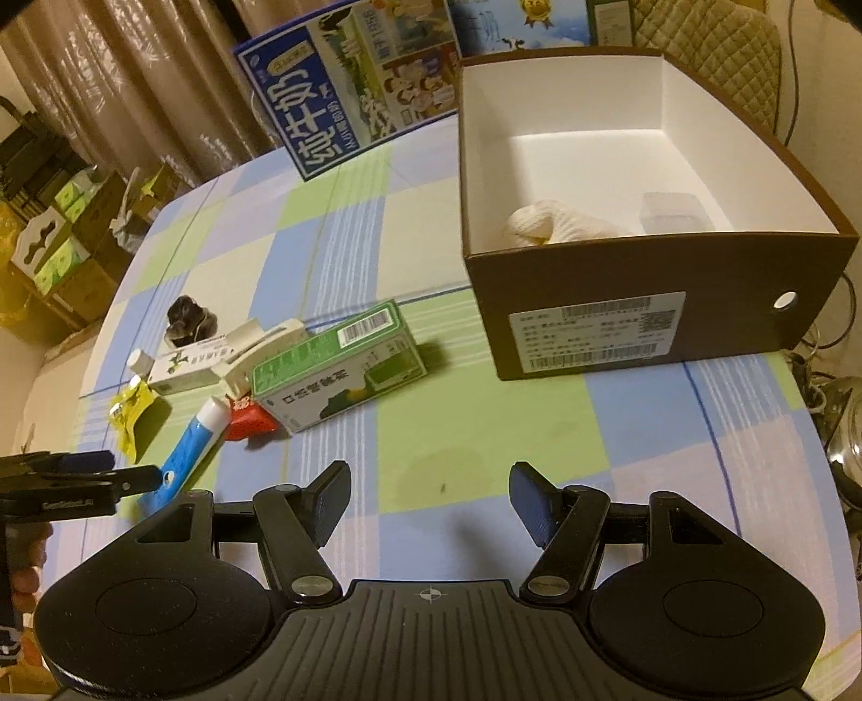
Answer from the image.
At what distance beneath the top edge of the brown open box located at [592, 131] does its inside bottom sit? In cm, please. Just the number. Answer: 11.5
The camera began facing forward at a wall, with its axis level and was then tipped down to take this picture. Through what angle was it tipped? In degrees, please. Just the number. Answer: 53
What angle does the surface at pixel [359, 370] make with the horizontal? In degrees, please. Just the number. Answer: 88
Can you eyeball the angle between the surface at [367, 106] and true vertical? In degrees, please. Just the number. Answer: 1
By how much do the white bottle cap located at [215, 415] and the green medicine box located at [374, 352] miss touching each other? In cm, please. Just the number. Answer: 6.2
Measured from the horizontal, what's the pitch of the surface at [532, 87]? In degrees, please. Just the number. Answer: 89
